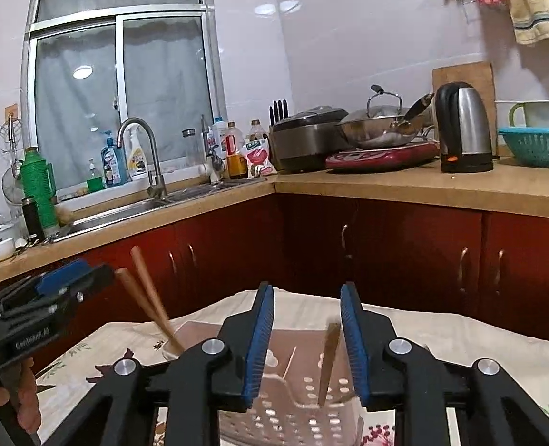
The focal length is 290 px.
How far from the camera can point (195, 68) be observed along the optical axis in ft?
5.064

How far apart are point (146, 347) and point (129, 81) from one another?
1.451m

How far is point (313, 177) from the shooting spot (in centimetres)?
95.7

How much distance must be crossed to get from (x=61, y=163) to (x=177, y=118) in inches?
28.11

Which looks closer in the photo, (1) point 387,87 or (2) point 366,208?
(2) point 366,208

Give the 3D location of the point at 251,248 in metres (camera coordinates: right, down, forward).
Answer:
(-0.081, 0.089, 1.024)

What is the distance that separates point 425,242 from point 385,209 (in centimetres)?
12.5

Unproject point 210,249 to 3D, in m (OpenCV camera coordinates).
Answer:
(-0.209, 0.086, 0.939)

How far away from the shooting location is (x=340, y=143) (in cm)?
107.0

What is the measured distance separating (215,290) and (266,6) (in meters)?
1.686

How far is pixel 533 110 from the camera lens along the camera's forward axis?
0.523 metres

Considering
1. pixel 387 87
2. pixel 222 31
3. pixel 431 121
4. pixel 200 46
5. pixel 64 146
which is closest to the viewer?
pixel 431 121

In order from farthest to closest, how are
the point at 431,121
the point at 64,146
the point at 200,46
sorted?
the point at 200,46 → the point at 64,146 → the point at 431,121

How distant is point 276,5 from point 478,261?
1875 millimetres

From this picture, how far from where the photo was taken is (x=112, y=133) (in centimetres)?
127.1

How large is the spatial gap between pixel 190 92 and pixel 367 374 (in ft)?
5.790

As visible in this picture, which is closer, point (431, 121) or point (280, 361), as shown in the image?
point (280, 361)

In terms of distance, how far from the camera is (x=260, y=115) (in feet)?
4.558

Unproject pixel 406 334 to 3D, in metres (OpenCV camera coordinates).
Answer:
(0.213, 0.186, 0.425)

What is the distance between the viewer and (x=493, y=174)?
53.4cm

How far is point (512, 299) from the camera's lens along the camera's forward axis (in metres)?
0.424

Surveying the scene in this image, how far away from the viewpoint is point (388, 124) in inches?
32.06

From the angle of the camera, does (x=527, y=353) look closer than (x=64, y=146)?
Yes
